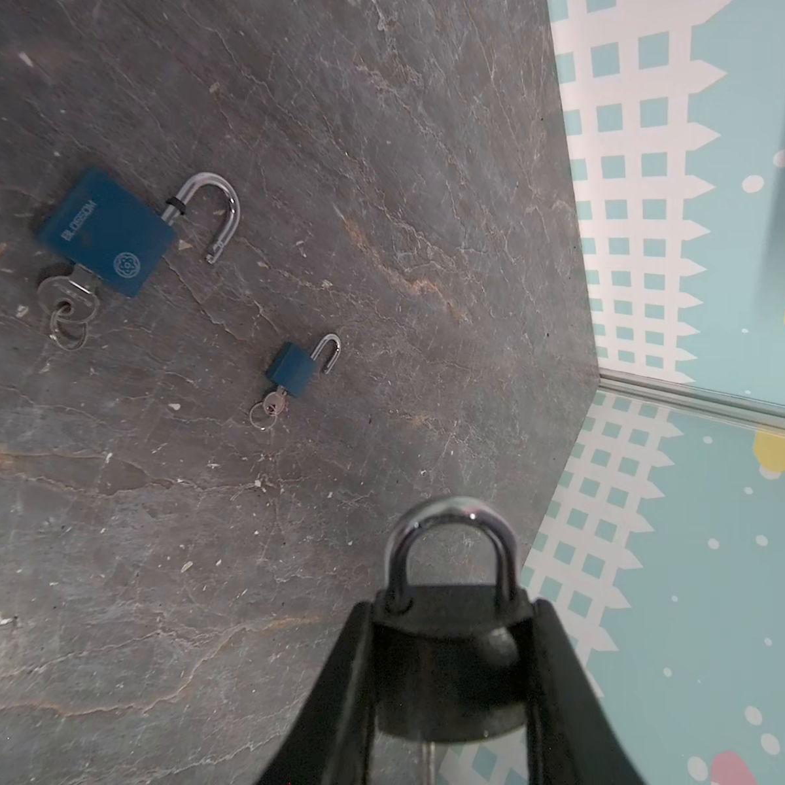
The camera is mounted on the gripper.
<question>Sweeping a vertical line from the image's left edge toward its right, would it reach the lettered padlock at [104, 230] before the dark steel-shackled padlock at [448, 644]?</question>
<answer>Yes</answer>
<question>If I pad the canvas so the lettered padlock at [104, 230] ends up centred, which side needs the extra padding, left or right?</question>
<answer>Left</answer>
